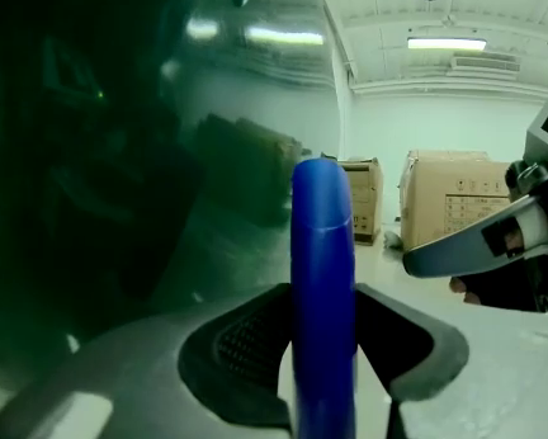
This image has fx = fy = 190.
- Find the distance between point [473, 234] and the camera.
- 7.1 centimeters
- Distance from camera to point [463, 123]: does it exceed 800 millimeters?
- Yes
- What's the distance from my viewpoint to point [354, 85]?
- 264.2 centimeters
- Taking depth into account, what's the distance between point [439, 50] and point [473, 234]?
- 368.5 centimeters
